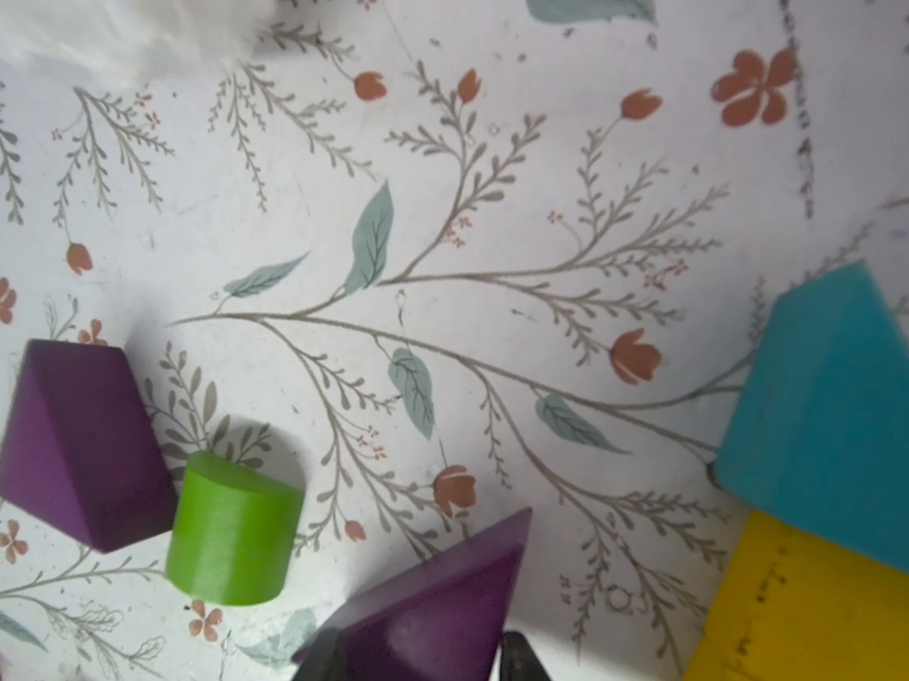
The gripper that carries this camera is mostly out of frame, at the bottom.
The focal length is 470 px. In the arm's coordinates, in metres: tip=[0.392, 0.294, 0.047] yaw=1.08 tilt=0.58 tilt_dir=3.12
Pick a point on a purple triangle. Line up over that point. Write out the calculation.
Purple triangle: at (433, 635)
Spot straight below the gripper: (428, 656)
Gap right in the picture ≈ 0.000 m
Gap up in the picture ≈ 0.004 m
Picture right, in the arm's axes = (cos(yaw), sin(yaw)) = (cos(1.08), sin(1.08)) = (0.471, 0.882)
Picture up, in the arm's axes = (-sin(yaw), cos(yaw)) = (-0.882, 0.471)
Move = gap right · picture right + gap up · picture up = 0.000 · (0.471, 0.882) + 0.004 · (-0.882, 0.471) = (-0.004, 0.002) m
Goal = tip + move = (0.392, 0.294) + (-0.004, 0.002) = (0.388, 0.296) m
Distance to move = √((-0.004)² + 0.002²) = 0.004 m
Lined up to begin with (within 0.02 m)? 0.004 < 0.02, so yes
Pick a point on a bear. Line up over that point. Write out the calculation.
Bear: at (109, 23)
Spot straight below the gripper: (428, 656)
Gap right in the picture ≈ -0.056 m
Gap up in the picture ≈ 0.117 m
Picture right, in the arm's axes = (cos(yaw), sin(yaw)) = (cos(1.08), sin(1.08)) = (0.471, 0.882)
Picture up, in the arm's axes = (-sin(yaw), cos(yaw)) = (-0.882, 0.471)
Move = gap right · picture right + gap up · picture up = -0.056 · (0.471, 0.882) + 0.117 · (-0.882, 0.471) = (-0.130, 0.006) m
Goal = tip + move = (0.392, 0.294) + (-0.130, 0.006) = (0.262, 0.300) m
Distance to move = √((-0.130)² + 0.006²) = 0.130 m
Lined up to begin with (within 0.02 m)? 0.130 ≥ 0.02, so no
